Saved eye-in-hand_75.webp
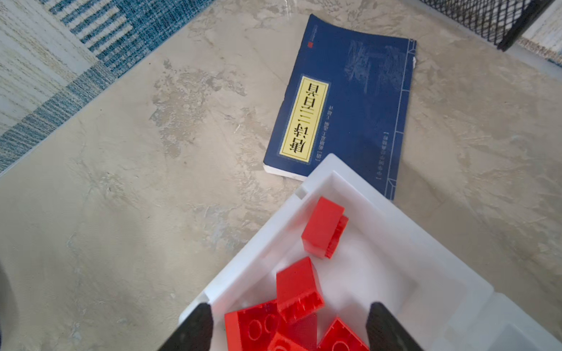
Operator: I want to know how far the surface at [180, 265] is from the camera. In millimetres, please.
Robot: 245 mm
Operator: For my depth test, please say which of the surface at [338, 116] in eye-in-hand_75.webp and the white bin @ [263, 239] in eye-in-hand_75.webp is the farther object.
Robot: the surface at [338, 116] in eye-in-hand_75.webp
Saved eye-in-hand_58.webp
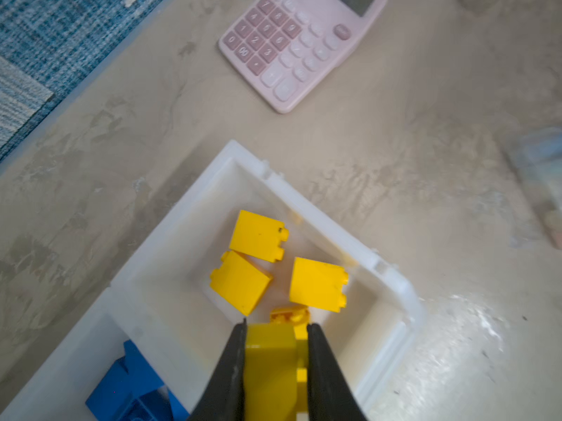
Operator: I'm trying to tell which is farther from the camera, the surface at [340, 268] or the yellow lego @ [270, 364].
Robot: the surface at [340, 268]
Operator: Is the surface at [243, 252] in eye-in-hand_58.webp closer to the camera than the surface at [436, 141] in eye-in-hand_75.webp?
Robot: yes
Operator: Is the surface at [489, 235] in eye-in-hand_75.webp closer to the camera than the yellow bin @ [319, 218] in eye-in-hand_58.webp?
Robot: no
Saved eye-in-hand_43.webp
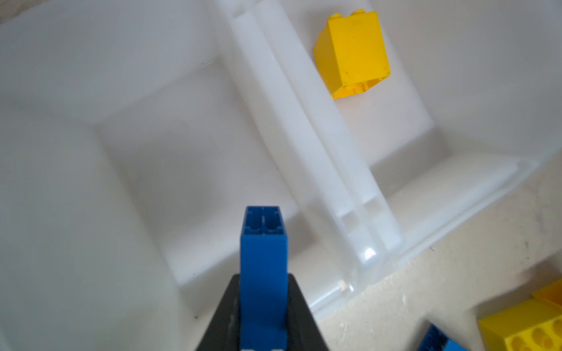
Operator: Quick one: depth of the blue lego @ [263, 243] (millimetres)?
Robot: 72 mm
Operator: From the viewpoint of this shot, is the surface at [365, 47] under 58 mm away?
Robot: no
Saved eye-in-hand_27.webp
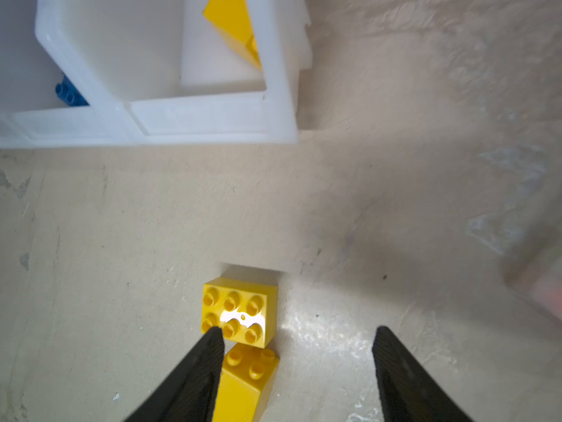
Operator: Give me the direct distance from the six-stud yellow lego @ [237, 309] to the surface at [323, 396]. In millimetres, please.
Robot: 78 mm
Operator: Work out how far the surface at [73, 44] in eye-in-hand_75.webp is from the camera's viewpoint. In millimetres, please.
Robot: 354 mm
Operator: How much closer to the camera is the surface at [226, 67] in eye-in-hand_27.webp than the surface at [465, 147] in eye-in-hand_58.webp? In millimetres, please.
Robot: 42 mm
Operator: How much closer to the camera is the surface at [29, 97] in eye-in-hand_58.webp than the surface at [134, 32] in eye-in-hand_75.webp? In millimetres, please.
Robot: 115 mm
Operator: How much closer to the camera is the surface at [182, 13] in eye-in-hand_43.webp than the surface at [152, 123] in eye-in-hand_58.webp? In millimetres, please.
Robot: 159 mm
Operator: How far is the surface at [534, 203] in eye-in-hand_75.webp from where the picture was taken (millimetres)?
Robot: 208 mm
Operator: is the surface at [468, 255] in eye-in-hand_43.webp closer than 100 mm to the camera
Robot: no
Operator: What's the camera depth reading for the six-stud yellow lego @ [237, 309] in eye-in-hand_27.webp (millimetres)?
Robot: 159 mm
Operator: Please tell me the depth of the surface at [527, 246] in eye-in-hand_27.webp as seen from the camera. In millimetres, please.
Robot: 117 mm
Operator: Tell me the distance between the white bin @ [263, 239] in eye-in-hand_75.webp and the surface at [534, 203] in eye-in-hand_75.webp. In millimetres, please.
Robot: 244 mm
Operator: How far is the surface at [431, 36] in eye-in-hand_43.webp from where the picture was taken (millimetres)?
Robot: 153 mm
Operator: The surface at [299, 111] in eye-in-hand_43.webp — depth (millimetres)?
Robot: 85 mm
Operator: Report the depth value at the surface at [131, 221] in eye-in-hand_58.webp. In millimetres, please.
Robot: 241 mm
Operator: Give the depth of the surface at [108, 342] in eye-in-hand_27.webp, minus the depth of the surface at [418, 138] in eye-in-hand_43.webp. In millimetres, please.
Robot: 59 mm
